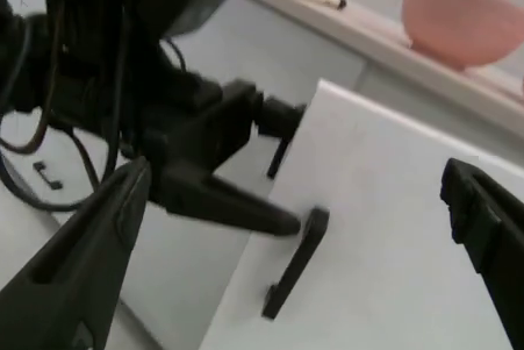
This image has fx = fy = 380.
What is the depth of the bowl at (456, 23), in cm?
38.3
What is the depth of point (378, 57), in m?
0.35
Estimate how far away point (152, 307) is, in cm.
74.7
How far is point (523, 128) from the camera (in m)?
0.29
